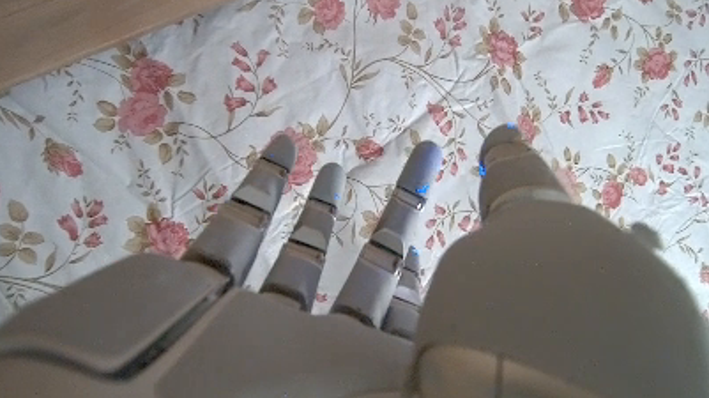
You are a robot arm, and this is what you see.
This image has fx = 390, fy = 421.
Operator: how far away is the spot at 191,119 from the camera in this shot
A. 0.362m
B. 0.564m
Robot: B. 0.564m
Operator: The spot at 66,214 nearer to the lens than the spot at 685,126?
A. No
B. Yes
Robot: B. Yes
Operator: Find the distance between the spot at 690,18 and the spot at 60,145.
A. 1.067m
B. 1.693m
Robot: A. 1.067m
